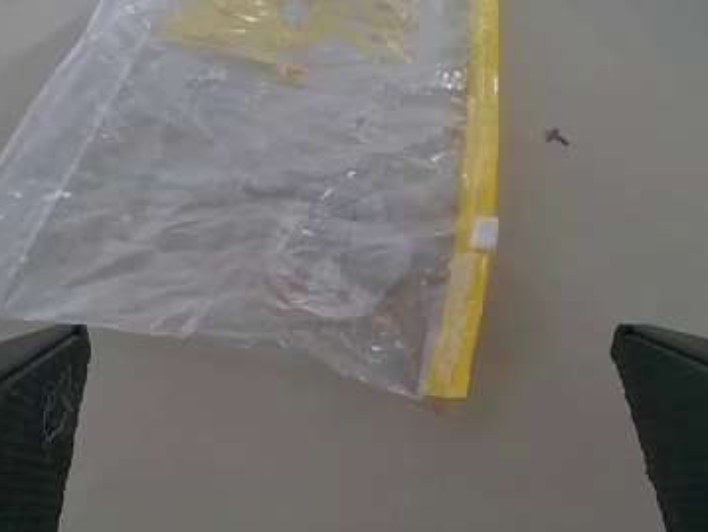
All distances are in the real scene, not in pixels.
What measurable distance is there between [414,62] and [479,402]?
0.143 m

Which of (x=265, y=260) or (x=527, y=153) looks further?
(x=527, y=153)

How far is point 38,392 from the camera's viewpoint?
80 mm

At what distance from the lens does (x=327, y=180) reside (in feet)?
0.759

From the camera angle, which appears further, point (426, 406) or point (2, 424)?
point (426, 406)

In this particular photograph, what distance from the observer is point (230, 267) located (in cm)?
20.4

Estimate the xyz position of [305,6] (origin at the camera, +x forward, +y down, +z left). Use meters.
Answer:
(0.298, -0.098, 0.019)

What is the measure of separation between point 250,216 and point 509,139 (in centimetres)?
8.8

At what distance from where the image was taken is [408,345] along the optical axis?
190 mm

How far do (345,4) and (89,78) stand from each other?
10.2cm

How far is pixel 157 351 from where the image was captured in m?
0.183

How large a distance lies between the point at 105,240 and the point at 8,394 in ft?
0.465

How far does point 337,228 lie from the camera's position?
0.218 m

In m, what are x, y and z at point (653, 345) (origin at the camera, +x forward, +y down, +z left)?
(0.095, 0.009, -0.035)

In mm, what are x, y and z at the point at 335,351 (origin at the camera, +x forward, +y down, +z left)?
(187, 21, 5)

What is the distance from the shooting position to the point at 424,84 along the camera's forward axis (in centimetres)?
27.0

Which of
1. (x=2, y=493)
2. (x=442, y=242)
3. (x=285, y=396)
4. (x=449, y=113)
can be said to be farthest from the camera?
(x=449, y=113)

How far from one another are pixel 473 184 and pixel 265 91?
7.8 cm

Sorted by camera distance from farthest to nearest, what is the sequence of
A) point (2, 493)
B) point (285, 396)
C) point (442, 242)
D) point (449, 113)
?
point (449, 113), point (442, 242), point (285, 396), point (2, 493)

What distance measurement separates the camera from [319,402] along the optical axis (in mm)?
175

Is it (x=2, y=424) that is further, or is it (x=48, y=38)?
(x=48, y=38)

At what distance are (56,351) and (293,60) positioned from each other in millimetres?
204

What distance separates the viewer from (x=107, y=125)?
0.242 metres
